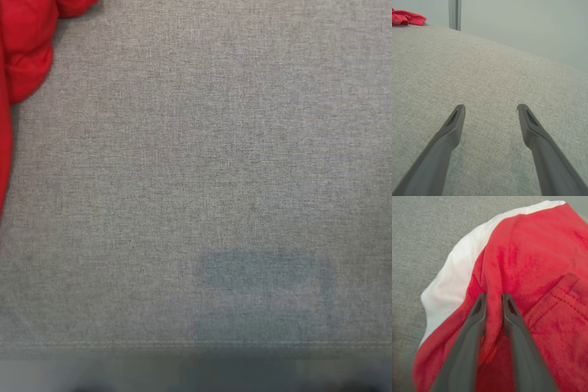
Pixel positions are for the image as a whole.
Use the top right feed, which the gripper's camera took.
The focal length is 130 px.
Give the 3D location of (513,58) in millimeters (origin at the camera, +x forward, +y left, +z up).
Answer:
(246, -43, 72)

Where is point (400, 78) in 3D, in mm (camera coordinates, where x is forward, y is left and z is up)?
(150, 102, 22)

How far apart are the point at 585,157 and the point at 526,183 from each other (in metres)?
0.065

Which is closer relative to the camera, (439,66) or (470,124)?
(470,124)

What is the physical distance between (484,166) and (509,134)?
3.6 centimetres

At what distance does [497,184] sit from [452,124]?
0.054m

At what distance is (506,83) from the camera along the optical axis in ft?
0.587

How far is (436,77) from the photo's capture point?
16.0cm

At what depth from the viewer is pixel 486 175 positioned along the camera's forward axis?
0.317 feet

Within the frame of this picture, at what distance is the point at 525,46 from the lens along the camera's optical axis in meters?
0.585

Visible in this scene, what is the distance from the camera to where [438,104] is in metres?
0.132

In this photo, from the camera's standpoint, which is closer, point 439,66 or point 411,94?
point 411,94

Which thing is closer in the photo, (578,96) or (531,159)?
(531,159)

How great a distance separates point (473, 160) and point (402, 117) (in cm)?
7.4

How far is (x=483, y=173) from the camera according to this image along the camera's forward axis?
0.318 ft

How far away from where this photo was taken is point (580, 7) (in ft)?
1.456

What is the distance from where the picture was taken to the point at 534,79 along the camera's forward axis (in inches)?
7.93

